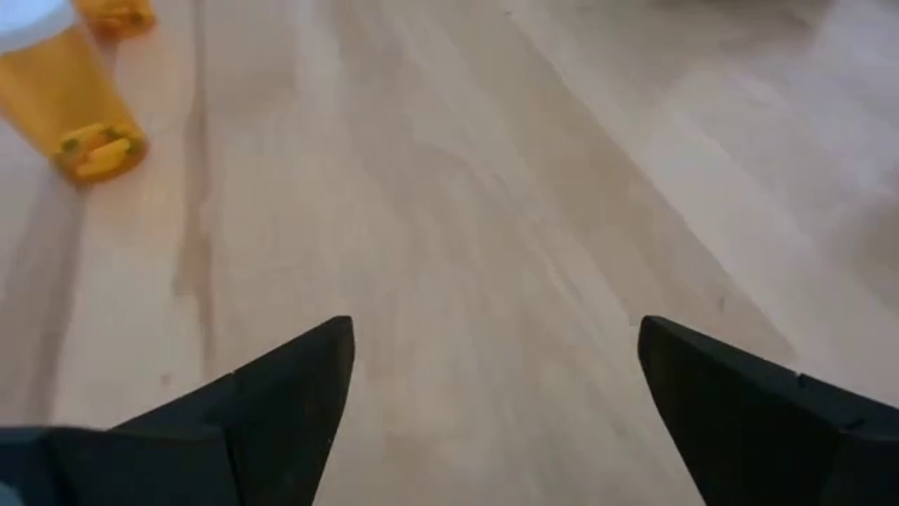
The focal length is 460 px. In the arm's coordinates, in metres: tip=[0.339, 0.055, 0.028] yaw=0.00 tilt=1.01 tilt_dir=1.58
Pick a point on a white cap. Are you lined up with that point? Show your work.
White cap: pixel (30, 26)
Spot straight below the gripper: (486, 396)
Gap right in the picture ≈ -0.150 m
Gap up in the picture ≈ 0.098 m
Picture right, in the arm's axes = (cos(yaw), sin(yaw)) = (cos(0.00), sin(0.00)) = (1.000, 0.000)
Picture up, in the arm's axes = (-sin(yaw), cos(yaw)) = (0.000, 1.000)
Move = gap right × picture right + gap up × picture up = -0.150 × (1.000, 0.000) + 0.098 × (0.000, 1.000) = (-0.150, 0.098) m
New position = tip + move = (0.339, 0.055) + (-0.150, 0.098) = (0.189, 0.153) m
Distance to move = √((-0.150)² + 0.098²) = 0.179 m
Lined up (within 0.02 m)? 0.179 ≥ 0.02, so no
